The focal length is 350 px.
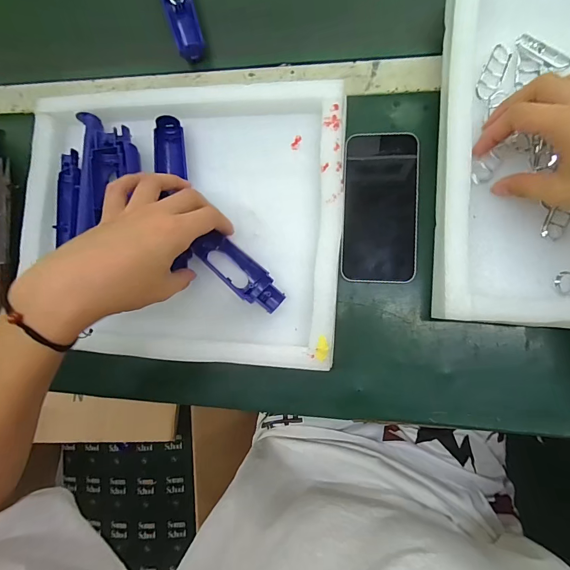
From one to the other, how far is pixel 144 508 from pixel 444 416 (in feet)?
2.421

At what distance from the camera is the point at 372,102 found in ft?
1.287

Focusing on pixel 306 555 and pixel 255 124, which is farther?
pixel 255 124

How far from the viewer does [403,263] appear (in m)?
0.361

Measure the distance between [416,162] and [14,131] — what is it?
511mm

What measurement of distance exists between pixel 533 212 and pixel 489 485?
0.373 metres

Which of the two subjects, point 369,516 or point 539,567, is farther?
point 369,516

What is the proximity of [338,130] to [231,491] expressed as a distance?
40.1 centimetres

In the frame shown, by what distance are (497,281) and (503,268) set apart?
0.046ft

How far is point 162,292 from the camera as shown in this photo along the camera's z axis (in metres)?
0.299

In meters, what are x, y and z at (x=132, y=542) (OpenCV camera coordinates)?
(-0.334, 0.563, 0.770)

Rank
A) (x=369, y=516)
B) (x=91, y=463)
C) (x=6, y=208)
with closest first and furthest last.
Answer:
(x=369, y=516) → (x=6, y=208) → (x=91, y=463)

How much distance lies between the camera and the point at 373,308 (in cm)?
37.0

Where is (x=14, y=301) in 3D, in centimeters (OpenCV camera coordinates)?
(-18.1, 1.1, 23.7)

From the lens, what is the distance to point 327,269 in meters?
0.338

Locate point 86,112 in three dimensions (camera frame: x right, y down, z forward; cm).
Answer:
(-22.5, -19.5, 40.1)

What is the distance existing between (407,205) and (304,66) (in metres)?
0.206

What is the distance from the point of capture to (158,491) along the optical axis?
0.784 metres

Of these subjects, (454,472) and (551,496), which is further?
(551,496)

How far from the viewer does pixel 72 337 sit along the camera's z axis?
0.246 m

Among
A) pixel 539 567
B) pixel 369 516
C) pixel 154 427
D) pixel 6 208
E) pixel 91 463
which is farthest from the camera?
pixel 91 463

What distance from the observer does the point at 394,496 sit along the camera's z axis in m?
0.441

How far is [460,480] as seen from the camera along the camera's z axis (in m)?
0.467
